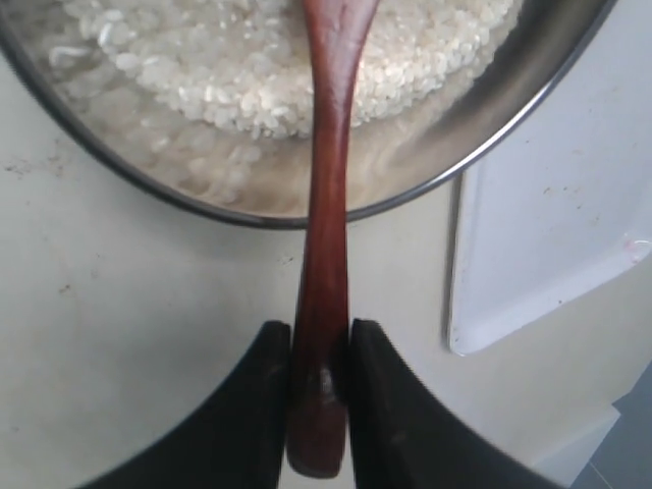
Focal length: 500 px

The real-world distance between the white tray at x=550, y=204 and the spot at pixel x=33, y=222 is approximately 10 in.
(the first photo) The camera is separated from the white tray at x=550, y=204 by 12 in.
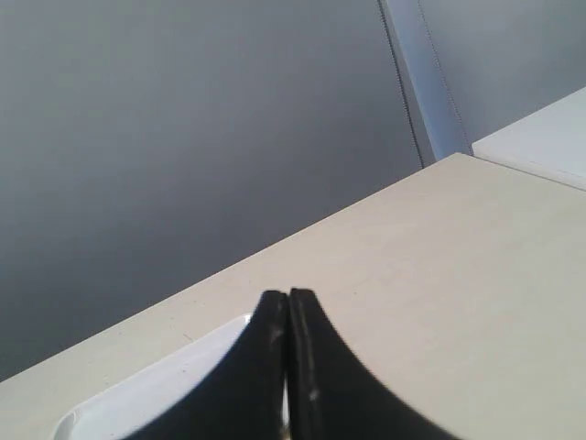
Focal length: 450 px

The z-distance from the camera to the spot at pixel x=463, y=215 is 22 in.
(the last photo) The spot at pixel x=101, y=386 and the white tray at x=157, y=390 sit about 4 in from each other.
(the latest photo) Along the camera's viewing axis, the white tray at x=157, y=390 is 20 in out.
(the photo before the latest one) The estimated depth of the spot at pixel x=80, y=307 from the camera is 7 in.
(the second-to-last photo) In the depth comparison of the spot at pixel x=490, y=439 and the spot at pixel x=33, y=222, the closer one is the spot at pixel x=33, y=222.
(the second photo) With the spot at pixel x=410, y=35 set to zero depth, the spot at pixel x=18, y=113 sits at -5 in.
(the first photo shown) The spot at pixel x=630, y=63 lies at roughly 10 in from the camera.
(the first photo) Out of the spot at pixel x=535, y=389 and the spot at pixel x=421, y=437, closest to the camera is the spot at pixel x=421, y=437.
